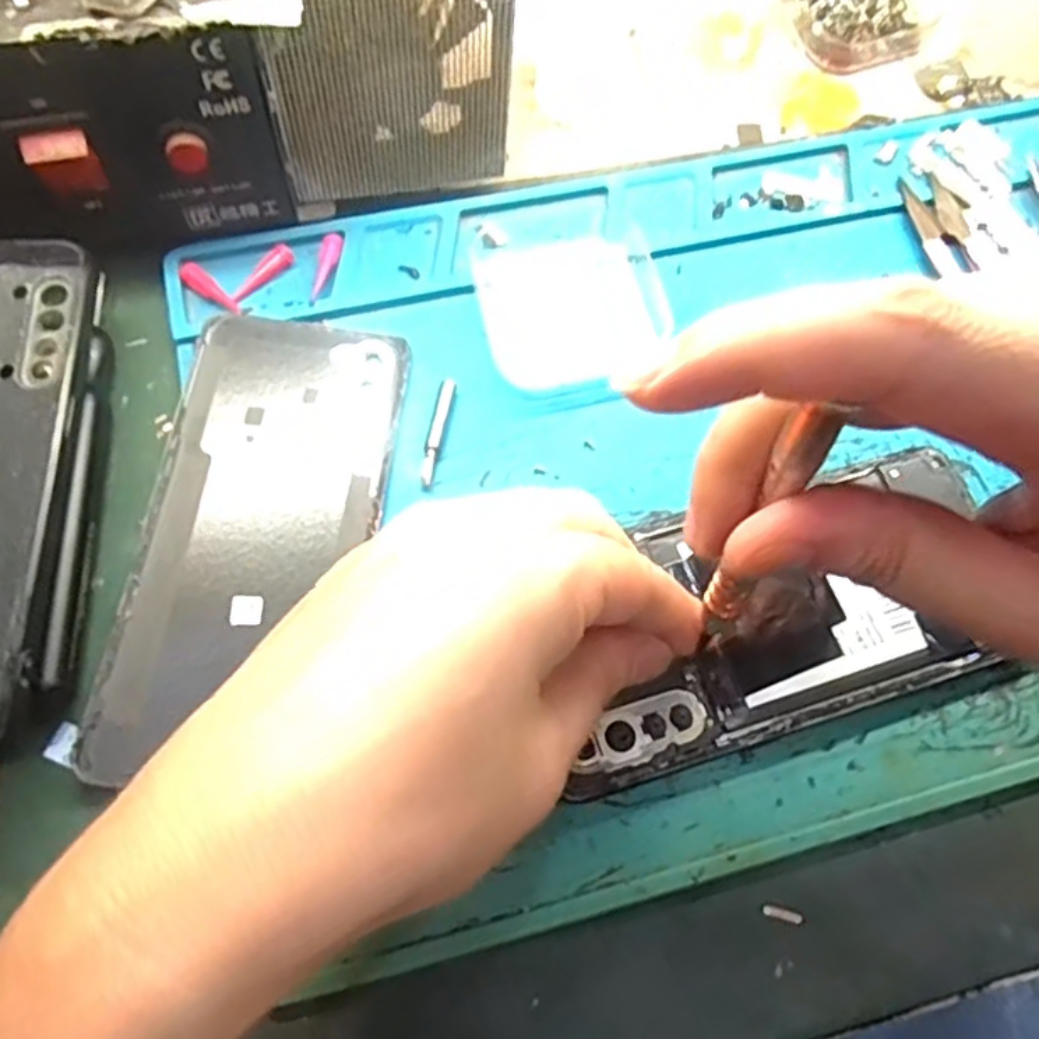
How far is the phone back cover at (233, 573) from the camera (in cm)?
25.1
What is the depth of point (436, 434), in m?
0.27
